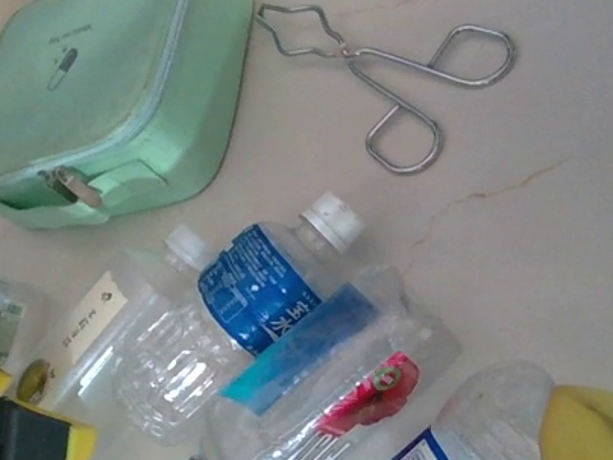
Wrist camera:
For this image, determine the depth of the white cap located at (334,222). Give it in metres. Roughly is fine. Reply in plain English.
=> Seen from the camera, the white cap located at (334,222) lies at a depth of 0.32 metres.
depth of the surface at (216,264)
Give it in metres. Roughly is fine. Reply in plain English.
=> In camera coordinates, the surface at (216,264) has a depth of 0.32 metres.
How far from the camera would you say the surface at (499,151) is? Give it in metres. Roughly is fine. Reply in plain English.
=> The surface at (499,151) is at a depth of 0.34 metres.
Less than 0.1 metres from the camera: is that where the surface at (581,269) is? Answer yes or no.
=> No
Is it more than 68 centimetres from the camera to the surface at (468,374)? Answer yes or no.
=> No
